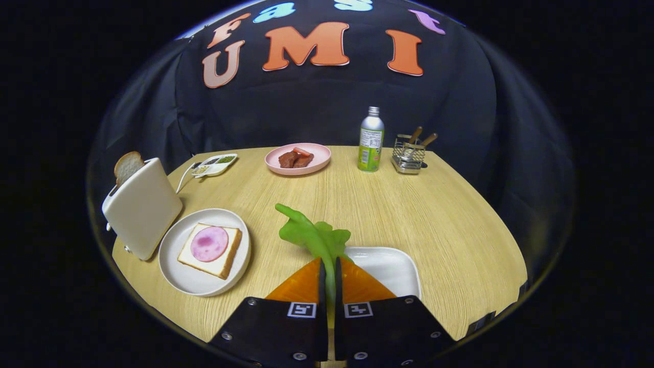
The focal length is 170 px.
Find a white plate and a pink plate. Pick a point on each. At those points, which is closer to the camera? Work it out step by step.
White plate: at (389, 265), depth ≈ 20.8 cm
Pink plate: at (321, 152), depth ≈ 55.3 cm
Compare the depths: 20.8 < 55.3
Closer: white plate
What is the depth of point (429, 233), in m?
0.264
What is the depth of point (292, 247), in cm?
25.2
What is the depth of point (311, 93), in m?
0.581
